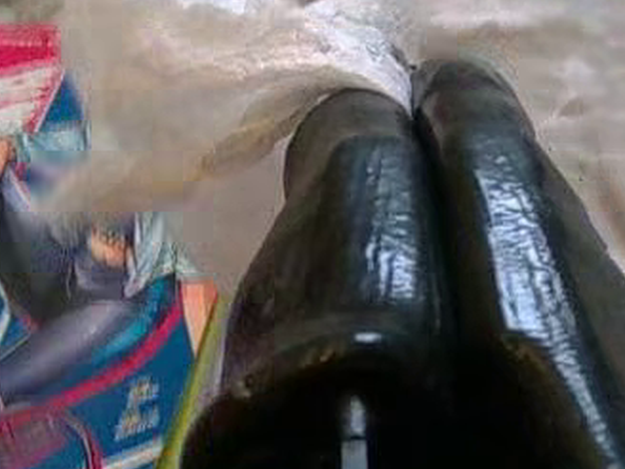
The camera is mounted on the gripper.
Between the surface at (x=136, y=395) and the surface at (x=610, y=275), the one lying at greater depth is the surface at (x=136, y=395).
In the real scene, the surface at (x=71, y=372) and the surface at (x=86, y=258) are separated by 0.04m, point to point.
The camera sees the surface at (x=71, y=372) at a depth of 0.25m.
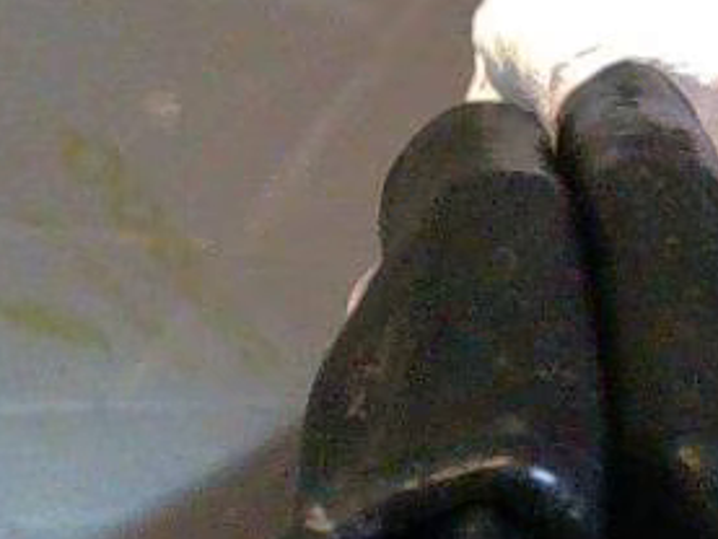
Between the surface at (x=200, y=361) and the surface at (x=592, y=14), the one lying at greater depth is the surface at (x=200, y=361).
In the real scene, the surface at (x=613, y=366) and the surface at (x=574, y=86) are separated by 0.04m, point to point.
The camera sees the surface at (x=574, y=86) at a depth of 0.09m.
